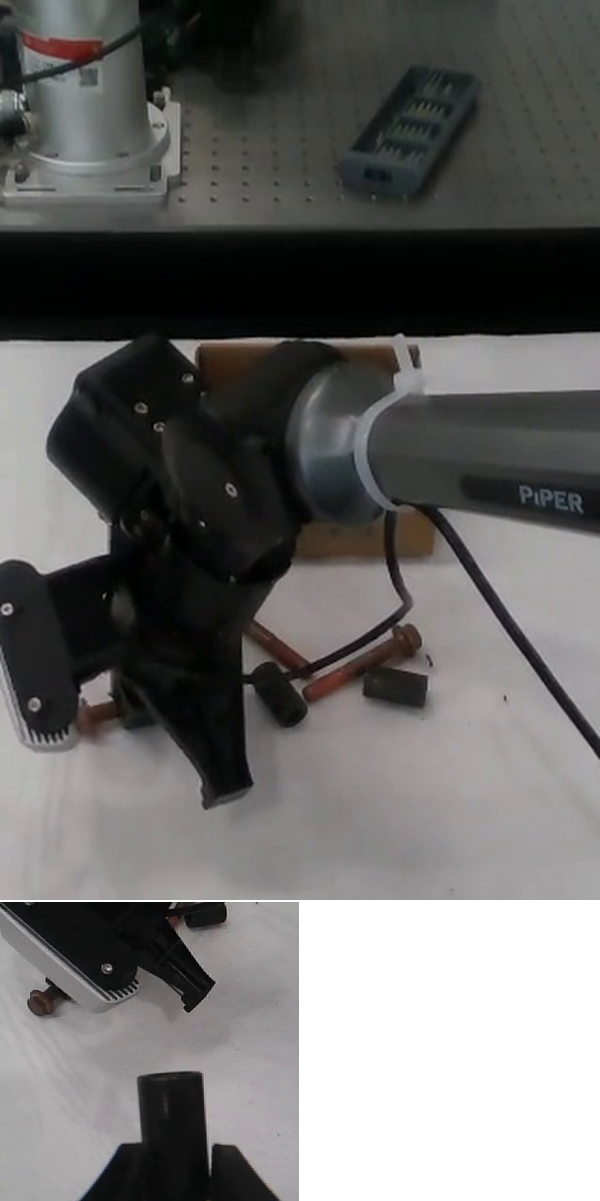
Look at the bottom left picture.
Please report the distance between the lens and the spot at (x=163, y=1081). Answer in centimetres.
~11.7 cm
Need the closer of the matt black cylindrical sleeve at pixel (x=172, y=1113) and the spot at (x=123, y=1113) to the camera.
the matt black cylindrical sleeve at pixel (x=172, y=1113)
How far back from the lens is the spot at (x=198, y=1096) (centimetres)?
~11.9 cm
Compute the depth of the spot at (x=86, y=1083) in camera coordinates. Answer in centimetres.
~35.5 cm
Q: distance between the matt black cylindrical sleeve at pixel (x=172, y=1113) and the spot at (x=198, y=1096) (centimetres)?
~0.9 cm
